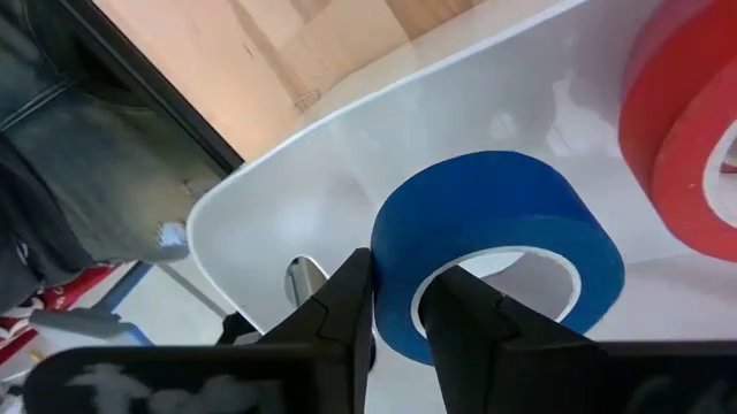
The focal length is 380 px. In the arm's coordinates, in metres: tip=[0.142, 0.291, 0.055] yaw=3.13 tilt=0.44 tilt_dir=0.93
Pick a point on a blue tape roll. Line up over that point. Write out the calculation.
Blue tape roll: pixel (489, 200)
Where the gripper would land: (402, 268)
Gap right in the image ~ 0.019 m
Gap up in the image ~ 0.029 m
Image right, in the arm's axes = (cos(yaw), sin(yaw)) = (cos(3.13), sin(3.13)) = (-1.000, 0.012)
Image up, in the arm's axes = (-sin(yaw), cos(yaw)) = (-0.012, -1.000)
Move = gap right * image right + gap up * image up = 0.019 * (-1.000, 0.012) + 0.029 * (-0.012, -1.000) = (-0.019, -0.029) m
Goal = tip + move = (0.142, 0.291) + (-0.019, -0.029) = (0.123, 0.262) m
Length of the move = sqrt((-0.019)**2 + (-0.029)**2) = 0.035 m
Lined up to begin with (within 0.02 m)? 0.035 >= 0.02, so no
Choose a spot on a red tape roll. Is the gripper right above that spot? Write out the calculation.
Red tape roll: pixel (674, 98)
Where the gripper would land: (402, 268)
Gap right in the image ~ 0.051 m
Gap up in the image ~ 0.052 m
Image right, in the arm's axes = (cos(yaw), sin(yaw)) = (cos(3.13), sin(3.13)) = (-1.000, 0.012)
Image up, in the arm's axes = (-sin(yaw), cos(yaw)) = (-0.012, -1.000)
Move = gap right * image right + gap up * image up = 0.051 * (-1.000, 0.012) + 0.052 * (-0.012, -1.000) = (-0.052, -0.051) m
Goal = tip + move = (0.142, 0.291) + (-0.052, -0.051) = (0.090, 0.240) m
Length of the move = sqrt((-0.052)**2 + (-0.051)**2) = 0.073 m
Lined up (within 0.02 m)? 0.073 >= 0.02, so no
